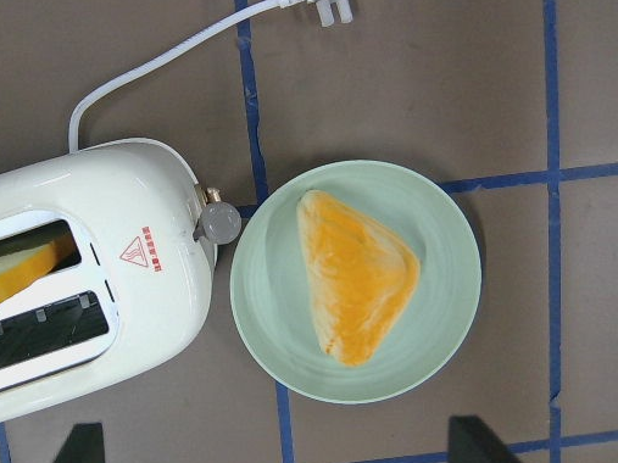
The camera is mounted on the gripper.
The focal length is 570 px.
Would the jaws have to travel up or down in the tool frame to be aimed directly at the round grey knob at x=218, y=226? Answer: up
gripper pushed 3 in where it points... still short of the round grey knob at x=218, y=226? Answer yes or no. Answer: yes
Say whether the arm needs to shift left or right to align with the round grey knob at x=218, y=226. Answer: left
